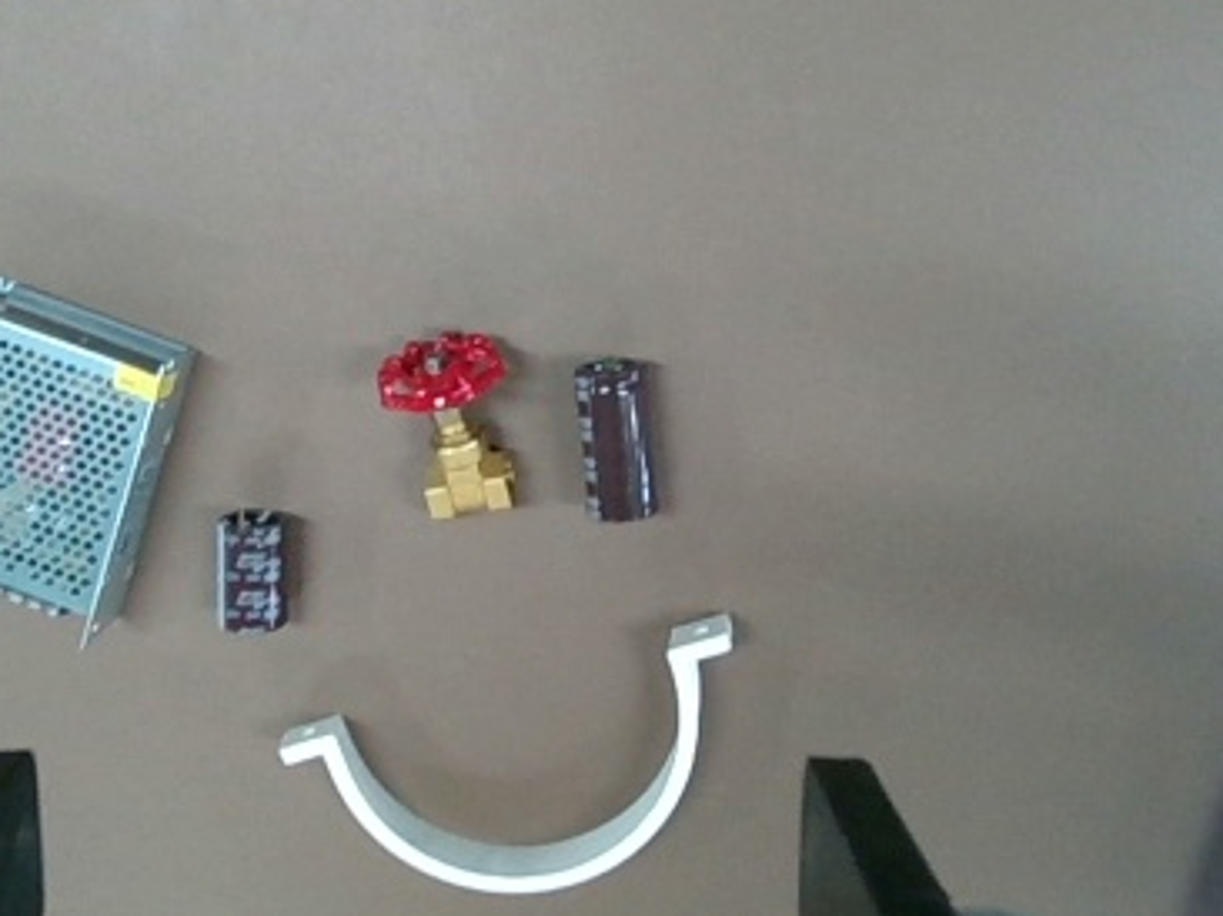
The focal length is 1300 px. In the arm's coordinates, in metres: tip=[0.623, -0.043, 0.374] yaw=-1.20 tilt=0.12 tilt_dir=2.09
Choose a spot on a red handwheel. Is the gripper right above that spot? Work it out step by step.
Red handwheel: at (439, 372)
Going straight down, the gripper lands at: (585, 401)
Gap right in the image ≈ -0.056 m
Gap up in the image ≈ 0.012 m
Image right, in the arm's axes = (cos(yaw), sin(yaw)) = (cos(-1.20), sin(-1.20)) = (0.362, -0.932)
Image up, in the arm's axes = (-sin(yaw), cos(yaw)) = (0.932, 0.362)
Move = gap right × image right + gap up × image up = -0.056 × (0.362, -0.932) + 0.012 × (0.932, 0.362) = (-0.009, 0.057) m
New position = tip + move = (0.623, -0.043) + (-0.009, 0.057) = (0.614, 0.014) m
Length of the move = √((-0.009)² + 0.057²) = 0.058 m
Lined up (within 0.02 m)? 0.058 ≥ 0.02, so no
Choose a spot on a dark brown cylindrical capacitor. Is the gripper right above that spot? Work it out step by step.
Dark brown cylindrical capacitor: at (616, 436)
Going straight down, the gripper lands at: (585, 401)
Gap right in the image ≈ 0.012 m
Gap up in the image ≈ -0.014 m
Image right, in the arm's axes = (cos(yaw), sin(yaw)) = (cos(-1.20), sin(-1.20)) = (0.362, -0.932)
Image up, in the arm's axes = (-sin(yaw), cos(yaw)) = (0.932, 0.362)
Move = gap right × image right + gap up × image up = 0.012 × (0.362, -0.932) + (-0.014) × (0.932, 0.362) = (-0.009, -0.016) m
New position = tip + move = (0.623, -0.043) + (-0.009, -0.016) = (0.614, -0.059) m
Length of the move = √((-0.009)² + (-0.016)²) = 0.018 m
Lined up (within 0.02 m)? 0.018 < 0.02, so yes
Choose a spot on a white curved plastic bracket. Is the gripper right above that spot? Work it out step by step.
White curved plastic bracket: at (509, 870)
Going straight down, the gripper lands at: (585, 401)
Gap right in the image ≈ -0.035 m
Gap up in the image ≈ -0.206 m
Image right, in the arm's axes = (cos(yaw), sin(yaw)) = (cos(-1.20), sin(-1.20)) = (0.362, -0.932)
Image up, in the arm's axes = (-sin(yaw), cos(yaw)) = (0.932, 0.362)
Move = gap right × image right + gap up × image up = -0.035 × (0.362, -0.932) + (-0.206) × (0.932, 0.362) = (-0.205, -0.042) m
New position = tip + move = (0.623, -0.043) + (-0.205, -0.042) = (0.418, -0.085) m
Length of the move = √((-0.205)² + (-0.042)²) = 0.209 m
Lined up (within 0.02 m)? 0.209 ≥ 0.02, so no
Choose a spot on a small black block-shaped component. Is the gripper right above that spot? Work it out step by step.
Small black block-shaped component: at (252, 569)
Going straight down, the gripper lands at: (585, 401)
Gap right in the image ≈ -0.138 m
Gap up in the image ≈ -0.072 m
Image right, in the arm's axes = (cos(yaw), sin(yaw)) = (cos(-1.20), sin(-1.20)) = (0.362, -0.932)
Image up, in the arm's axes = (-sin(yaw), cos(yaw)) = (0.932, 0.362)
Move = gap right × image right + gap up × image up = -0.138 × (0.362, -0.932) + (-0.072) × (0.932, 0.362) = (-0.117, 0.103) m
New position = tip + move = (0.623, -0.043) + (-0.117, 0.103) = (0.506, 0.060) m
Length of the move = √((-0.117)² + 0.103²) = 0.156 m
Lined up (within 0.02 m)? 0.156 ≥ 0.02, so no
